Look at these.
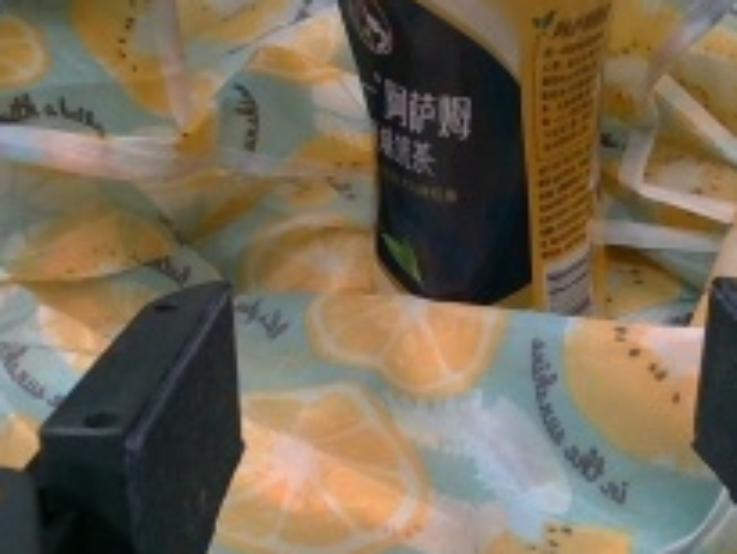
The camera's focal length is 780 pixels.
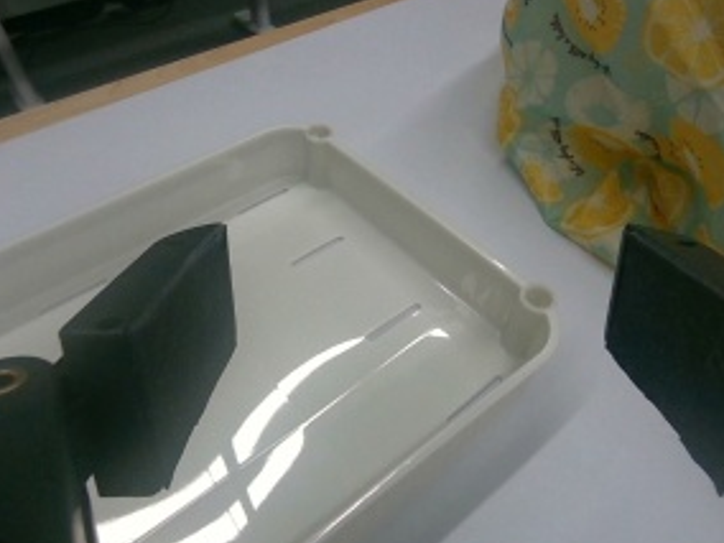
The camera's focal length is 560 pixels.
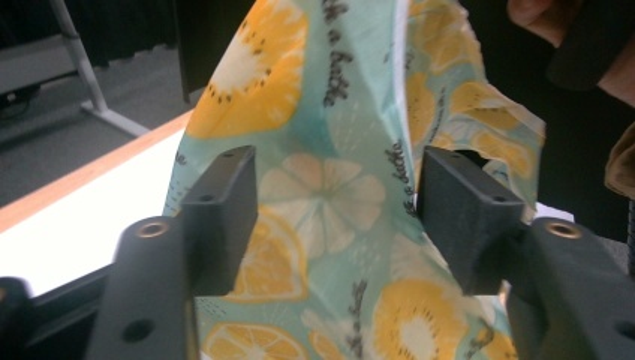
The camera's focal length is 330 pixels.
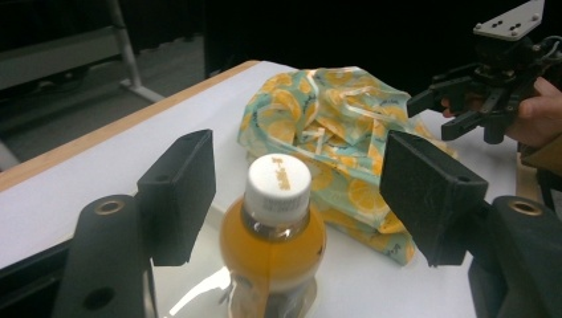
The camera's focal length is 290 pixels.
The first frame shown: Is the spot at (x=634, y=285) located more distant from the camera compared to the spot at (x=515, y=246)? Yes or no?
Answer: yes
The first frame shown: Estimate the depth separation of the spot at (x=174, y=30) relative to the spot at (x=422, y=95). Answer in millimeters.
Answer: 62
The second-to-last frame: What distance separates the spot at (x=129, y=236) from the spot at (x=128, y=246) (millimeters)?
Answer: 4
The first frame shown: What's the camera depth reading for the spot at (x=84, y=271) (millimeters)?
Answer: 208
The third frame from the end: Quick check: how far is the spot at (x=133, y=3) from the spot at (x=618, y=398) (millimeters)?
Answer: 2205
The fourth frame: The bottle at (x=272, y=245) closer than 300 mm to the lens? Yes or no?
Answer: yes
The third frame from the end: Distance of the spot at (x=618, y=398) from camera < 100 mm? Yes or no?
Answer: no
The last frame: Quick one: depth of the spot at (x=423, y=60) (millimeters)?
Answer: 1101
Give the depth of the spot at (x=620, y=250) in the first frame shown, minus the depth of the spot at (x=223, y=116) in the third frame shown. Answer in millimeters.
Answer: 100
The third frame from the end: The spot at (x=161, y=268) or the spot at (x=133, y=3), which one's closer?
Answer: spot at (x=161, y=268)
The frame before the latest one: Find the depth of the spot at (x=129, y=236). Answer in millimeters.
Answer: 72
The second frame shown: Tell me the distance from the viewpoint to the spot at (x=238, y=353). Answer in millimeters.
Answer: 269
